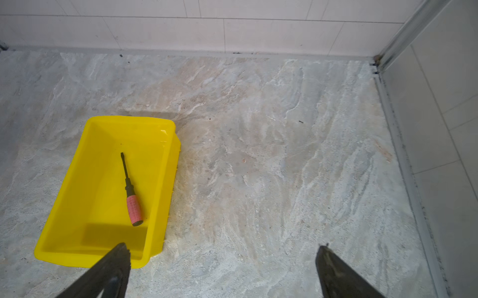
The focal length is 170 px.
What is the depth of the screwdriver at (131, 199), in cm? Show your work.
Actual size: about 16.1 cm
Opposite edges: (122, 152), (137, 225)
Size in the image = sqrt((137 - 122)^2 + (225 - 152)^2) = 75 px
Depth = focal length * actual size / size in the image = 170 * 16.1 / 75 = 36.5 cm
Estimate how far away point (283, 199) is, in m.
0.34
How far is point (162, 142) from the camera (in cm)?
38.3
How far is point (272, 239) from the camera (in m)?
0.32
